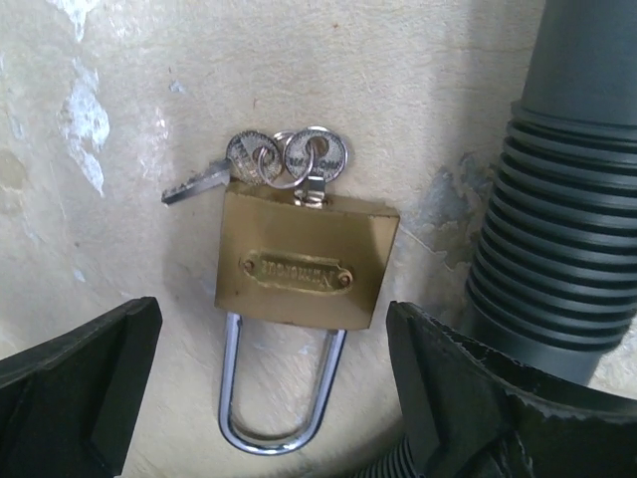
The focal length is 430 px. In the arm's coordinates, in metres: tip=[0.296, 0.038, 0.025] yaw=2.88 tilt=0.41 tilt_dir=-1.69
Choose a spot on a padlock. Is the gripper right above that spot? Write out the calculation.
Padlock: pixel (308, 241)
Going straight down, the gripper lands at: (273, 308)
Error right in the image: about 0.012 m
Error up in the image: about 0.026 m
Image right, in the arm's axes = (cos(yaw), sin(yaw)) = (cos(2.88), sin(2.88)) = (-0.966, 0.259)
Image up, in the arm's axes = (-sin(yaw), cos(yaw)) = (-0.259, -0.966)
Move = error right * image right + error up * image up = 0.012 * (-0.966, 0.259) + 0.026 * (-0.259, -0.966) = (-0.018, -0.022) m
New position = tip + move = (0.296, 0.038) + (-0.018, -0.022) = (0.278, 0.016) m
Length of the move = sqrt((-0.018)^2 + (-0.022)^2) = 0.028 m
Lined up (within 0.02 m)? 0.028 >= 0.02, so no
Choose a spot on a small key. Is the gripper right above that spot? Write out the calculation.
Small key: pixel (237, 166)
Going straight down, the gripper lands at: (273, 308)
Error right in the image: about -0.013 m
Error up in the image: about 0.046 m
Image right, in the arm's axes = (cos(yaw), sin(yaw)) = (cos(2.88), sin(2.88)) = (-0.966, 0.259)
Image up, in the arm's axes = (-sin(yaw), cos(yaw)) = (-0.259, -0.966)
Move = error right * image right + error up * image up = -0.013 * (-0.966, 0.259) + 0.046 * (-0.259, -0.966) = (0.001, -0.048) m
New position = tip + move = (0.296, 0.038) + (0.001, -0.048) = (0.297, -0.010) m
Length of the move = sqrt(0.001^2 + (-0.048)^2) = 0.048 m
Lined up (within 0.02 m)? 0.048 >= 0.02, so no
